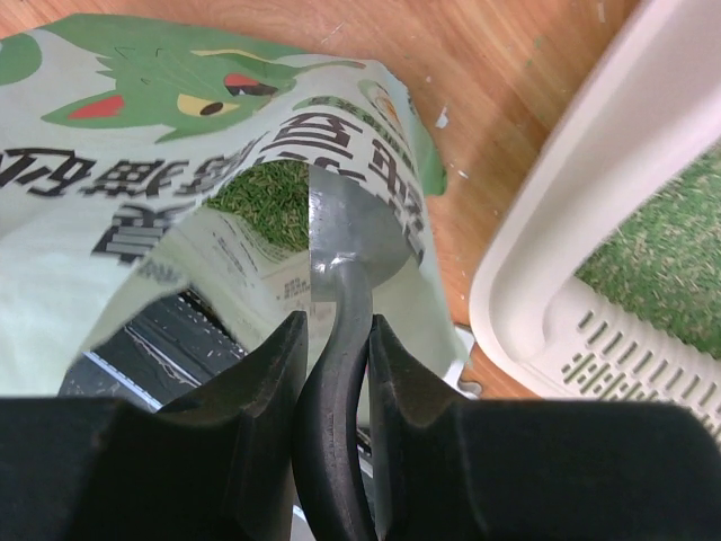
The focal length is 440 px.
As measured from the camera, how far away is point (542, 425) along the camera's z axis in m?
0.032

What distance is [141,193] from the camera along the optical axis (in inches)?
4.91

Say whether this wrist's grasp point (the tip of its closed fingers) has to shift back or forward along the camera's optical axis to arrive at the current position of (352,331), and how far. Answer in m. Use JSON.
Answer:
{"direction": "back", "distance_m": 0.029}

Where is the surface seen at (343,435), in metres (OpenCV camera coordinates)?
(-0.003, 0.037, 0.097)

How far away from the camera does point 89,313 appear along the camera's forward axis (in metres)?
0.104

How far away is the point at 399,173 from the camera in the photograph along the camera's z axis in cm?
14.7

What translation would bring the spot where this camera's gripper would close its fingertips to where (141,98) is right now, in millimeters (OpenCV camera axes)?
(-73, -82, 11)

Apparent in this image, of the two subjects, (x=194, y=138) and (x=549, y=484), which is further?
(x=194, y=138)

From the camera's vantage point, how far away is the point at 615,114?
0.204m

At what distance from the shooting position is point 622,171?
0.193 meters

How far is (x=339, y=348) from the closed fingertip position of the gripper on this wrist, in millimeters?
34

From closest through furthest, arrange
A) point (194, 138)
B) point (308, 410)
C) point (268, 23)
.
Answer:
1. point (308, 410)
2. point (194, 138)
3. point (268, 23)

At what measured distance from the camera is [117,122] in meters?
0.151

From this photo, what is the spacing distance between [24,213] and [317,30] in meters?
0.234

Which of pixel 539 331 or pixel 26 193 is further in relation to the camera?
pixel 539 331

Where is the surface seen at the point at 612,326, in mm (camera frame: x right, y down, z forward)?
(155, 36, 264)

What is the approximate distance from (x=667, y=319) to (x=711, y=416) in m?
0.084

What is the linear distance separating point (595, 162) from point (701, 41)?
58 millimetres

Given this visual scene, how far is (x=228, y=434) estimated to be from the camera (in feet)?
0.188

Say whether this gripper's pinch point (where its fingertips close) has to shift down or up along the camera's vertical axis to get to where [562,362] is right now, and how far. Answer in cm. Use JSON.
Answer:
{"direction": "down", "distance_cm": 3.9}

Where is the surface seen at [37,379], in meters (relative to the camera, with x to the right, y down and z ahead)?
(-0.076, 0.027, 0.103)

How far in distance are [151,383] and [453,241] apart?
1.072 feet

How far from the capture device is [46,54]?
16.8 cm

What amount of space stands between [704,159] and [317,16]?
0.893ft

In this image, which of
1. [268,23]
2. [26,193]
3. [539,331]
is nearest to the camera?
[26,193]

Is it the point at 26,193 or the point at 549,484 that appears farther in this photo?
the point at 26,193

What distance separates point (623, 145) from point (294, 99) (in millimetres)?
146
